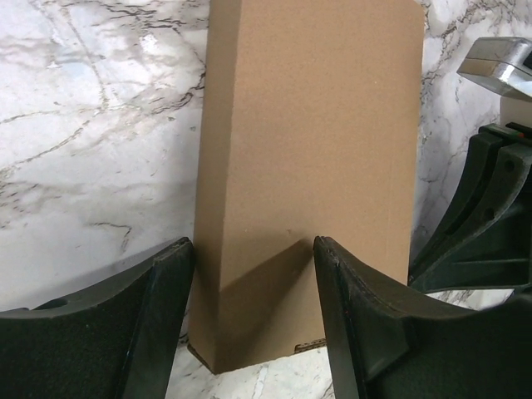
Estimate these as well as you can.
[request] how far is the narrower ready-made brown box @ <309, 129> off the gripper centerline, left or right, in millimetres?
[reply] right 26
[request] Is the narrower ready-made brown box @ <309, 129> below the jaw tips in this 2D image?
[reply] no
